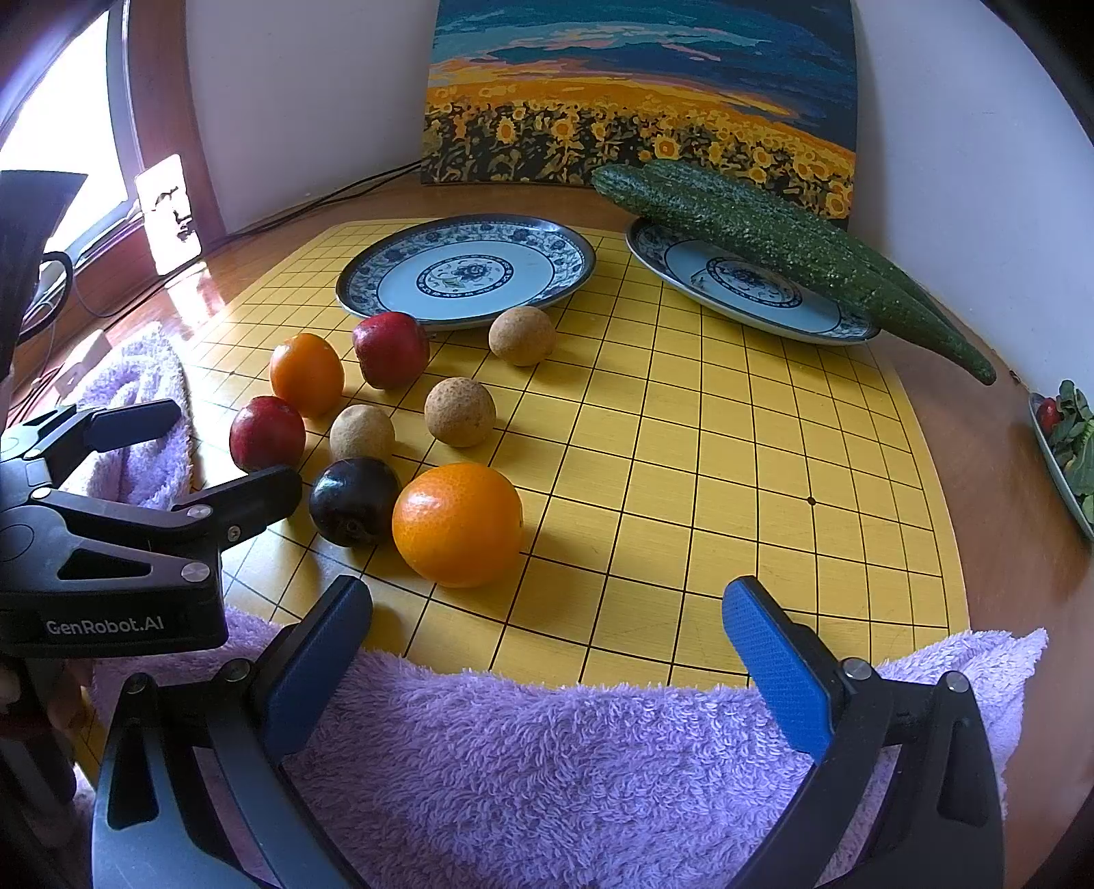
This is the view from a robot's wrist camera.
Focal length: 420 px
Input: Going left to right through the image, is the sunflower painting the first of the big orange @ (457, 517) and the sunflower painting you would count?
Output: no
Input: If the gripper always grabs whichever remaining object is closest to the camera, would it grab the sunflower painting later than the big orange @ (457, 517)?
Output: yes
Input: After a horizontal flip of the picture, which one should I tell a viewer is the leftmost, the big orange @ (457, 517) or the sunflower painting?
Output: the sunflower painting
